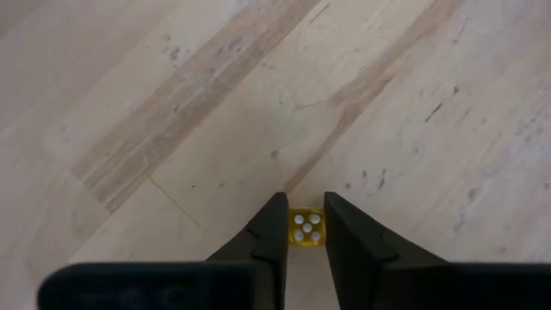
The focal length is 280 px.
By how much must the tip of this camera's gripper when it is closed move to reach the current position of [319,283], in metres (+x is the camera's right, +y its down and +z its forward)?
(0.006, 0.031, 0.001)

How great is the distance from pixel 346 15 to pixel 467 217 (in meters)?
0.100

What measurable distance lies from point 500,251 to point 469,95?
0.212 feet

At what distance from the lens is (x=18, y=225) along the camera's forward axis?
115 mm

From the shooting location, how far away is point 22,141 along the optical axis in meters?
0.120

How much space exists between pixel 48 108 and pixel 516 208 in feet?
0.660

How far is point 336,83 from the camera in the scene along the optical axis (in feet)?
0.396

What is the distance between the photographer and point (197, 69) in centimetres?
12.2

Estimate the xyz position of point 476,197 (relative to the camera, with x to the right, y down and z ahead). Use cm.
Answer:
(8.1, 1.6, 11.4)

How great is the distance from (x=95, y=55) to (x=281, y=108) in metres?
0.086

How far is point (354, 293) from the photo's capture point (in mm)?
73

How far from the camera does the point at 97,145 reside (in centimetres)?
11.9

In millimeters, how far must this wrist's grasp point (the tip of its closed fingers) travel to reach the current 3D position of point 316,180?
13

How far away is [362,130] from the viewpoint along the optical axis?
0.118 m

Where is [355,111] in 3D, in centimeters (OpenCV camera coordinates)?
(3.3, -1.9, 11.9)

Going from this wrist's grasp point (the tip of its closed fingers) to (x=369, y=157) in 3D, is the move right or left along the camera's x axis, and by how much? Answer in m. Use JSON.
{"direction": "right", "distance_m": 0.028}

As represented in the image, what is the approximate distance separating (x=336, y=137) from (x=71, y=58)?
0.398 ft

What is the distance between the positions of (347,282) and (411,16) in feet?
0.375

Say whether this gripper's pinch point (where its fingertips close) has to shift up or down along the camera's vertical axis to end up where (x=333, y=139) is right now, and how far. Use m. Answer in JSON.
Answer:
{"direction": "up", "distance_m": 0.026}

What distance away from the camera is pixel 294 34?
0.406 feet

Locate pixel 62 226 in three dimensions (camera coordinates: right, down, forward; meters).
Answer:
(-0.088, 0.028, 0.115)

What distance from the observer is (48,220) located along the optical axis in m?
0.115
